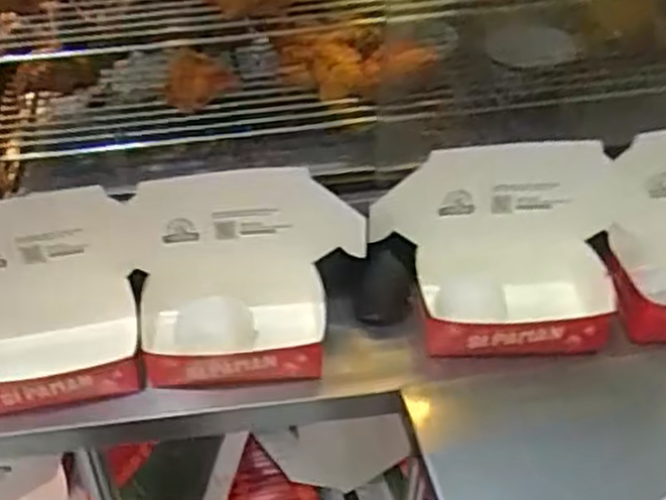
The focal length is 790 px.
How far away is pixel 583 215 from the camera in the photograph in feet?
2.800

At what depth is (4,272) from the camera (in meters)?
0.798

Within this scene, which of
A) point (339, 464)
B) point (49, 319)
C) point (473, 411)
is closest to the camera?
point (473, 411)

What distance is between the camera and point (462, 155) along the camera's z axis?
0.801m

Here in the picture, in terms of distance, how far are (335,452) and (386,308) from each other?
481mm

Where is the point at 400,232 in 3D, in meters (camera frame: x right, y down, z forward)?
(0.069, -0.018, 0.850)

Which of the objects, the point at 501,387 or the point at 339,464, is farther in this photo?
the point at 339,464

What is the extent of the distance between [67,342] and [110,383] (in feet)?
0.377

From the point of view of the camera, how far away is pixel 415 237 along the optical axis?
2.800 ft

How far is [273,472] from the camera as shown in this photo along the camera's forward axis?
1.262m

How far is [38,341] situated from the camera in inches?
33.30

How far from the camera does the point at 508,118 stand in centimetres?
87.6

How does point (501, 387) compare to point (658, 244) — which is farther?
point (658, 244)

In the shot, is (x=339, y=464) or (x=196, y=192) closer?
(x=196, y=192)

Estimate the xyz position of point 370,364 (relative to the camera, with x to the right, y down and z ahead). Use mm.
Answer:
(36, 117, 812)

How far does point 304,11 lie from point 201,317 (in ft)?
1.084

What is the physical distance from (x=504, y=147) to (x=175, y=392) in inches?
15.95

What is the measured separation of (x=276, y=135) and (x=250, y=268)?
0.530 feet

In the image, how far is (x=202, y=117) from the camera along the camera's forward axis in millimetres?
878

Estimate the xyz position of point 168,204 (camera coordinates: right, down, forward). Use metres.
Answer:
(-0.167, -0.046, 0.790)

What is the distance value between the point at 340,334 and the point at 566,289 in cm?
25.6

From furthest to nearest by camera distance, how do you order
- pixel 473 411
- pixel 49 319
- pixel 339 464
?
pixel 339 464, pixel 49 319, pixel 473 411

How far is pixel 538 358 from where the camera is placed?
815mm
